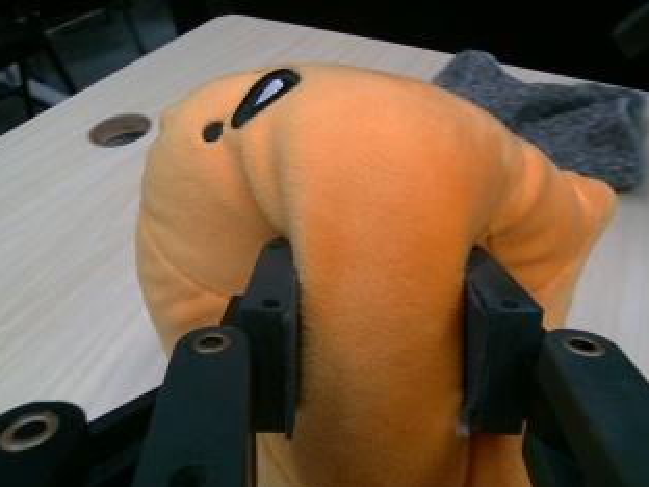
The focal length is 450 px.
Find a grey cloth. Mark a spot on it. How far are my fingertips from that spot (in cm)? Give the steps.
Where the fingertips would meet: at (369, 279), depth ≈ 11.4 cm
Grey cloth: at (579, 119), depth ≈ 31.5 cm
Ahead = object depth - fingertip depth = 31.5 - 11.4 = 20.1 cm
Right of the fingertips ≈ 16.5 cm
Down from the fingertips ≈ -9.9 cm
Distance = √(ahead² + right² + down²) = √(20.1² + 16.5² + (-9.9)²) = 27.8 cm
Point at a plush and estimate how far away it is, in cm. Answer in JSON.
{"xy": [342, 159], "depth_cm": 8.6}
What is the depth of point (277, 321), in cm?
7.3
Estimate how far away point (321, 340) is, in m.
0.085
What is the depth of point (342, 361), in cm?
8.4
